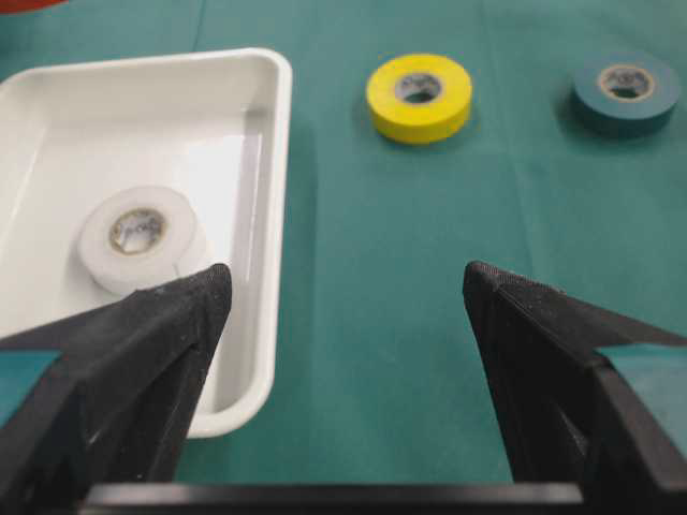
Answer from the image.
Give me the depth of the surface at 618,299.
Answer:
40.2 centimeters
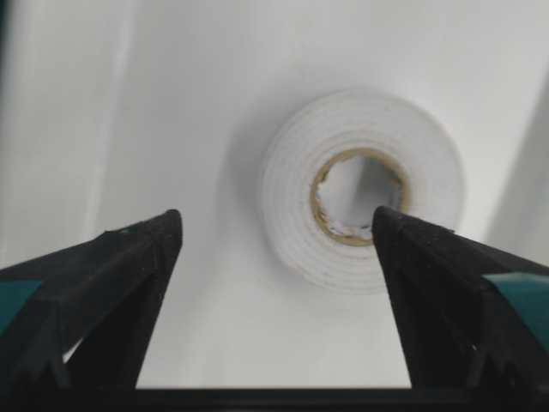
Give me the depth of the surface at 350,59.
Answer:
21.2 centimeters
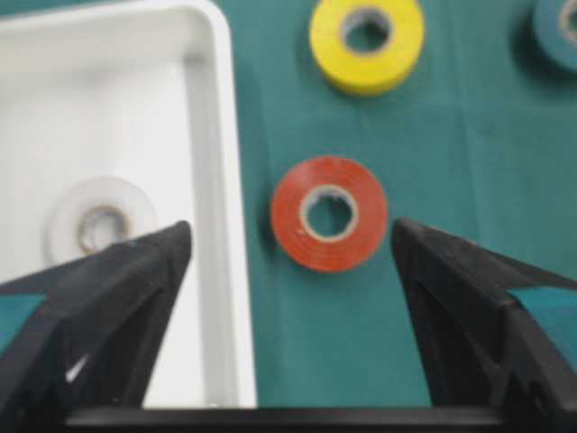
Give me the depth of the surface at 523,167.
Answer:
37.5 centimeters
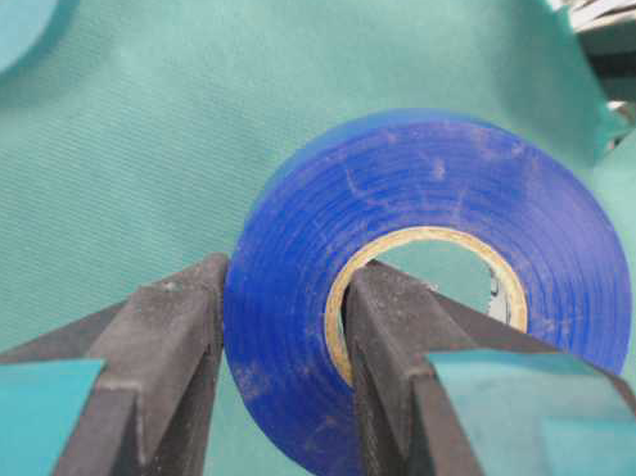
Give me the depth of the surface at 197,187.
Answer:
23.9 centimeters
